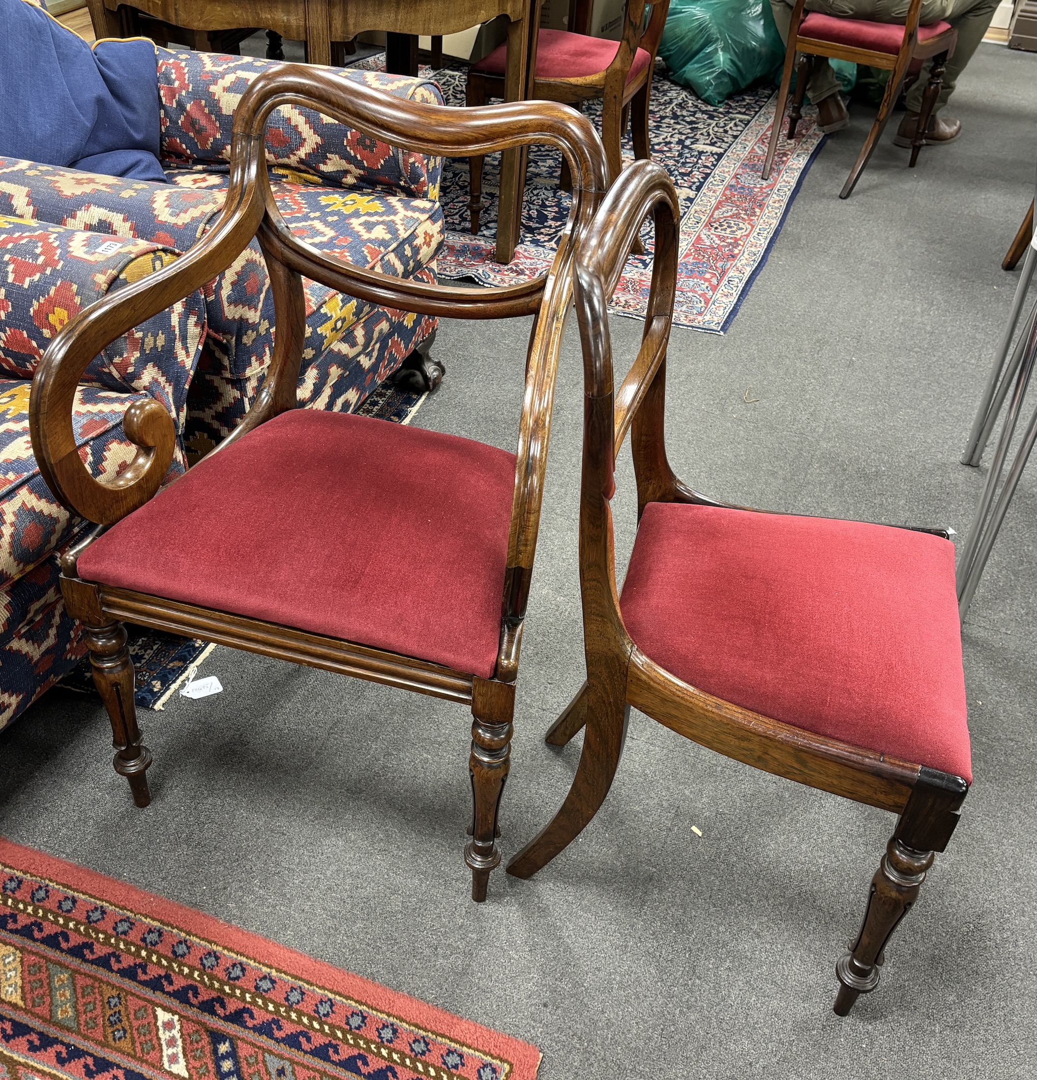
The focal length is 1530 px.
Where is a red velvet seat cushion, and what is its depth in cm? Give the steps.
Position in the image: (334, 536)
Edges: (98, 539), (506, 545)
Apparent span = √((506 − 98)² + (545 − 539)²) = 408 px
Physical span ≈ 50.8 cm
Depth = focal length × physical span / apparent span = 1530 × 50.8 / 408 = 190.5 cm
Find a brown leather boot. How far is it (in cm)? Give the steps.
Position in the image: (934, 133)
Edges: (897, 131), (960, 129)
Apparent span = √((960 − 897)² + (131 − 129)²) = 63 px
Physical span ≈ 19.9 cm
Depth = focal length × physical span / apparent span = 1530 × 19.9 / 63 = 483.3 cm
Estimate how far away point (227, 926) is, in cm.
200.8
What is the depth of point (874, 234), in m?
4.050
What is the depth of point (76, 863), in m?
2.074
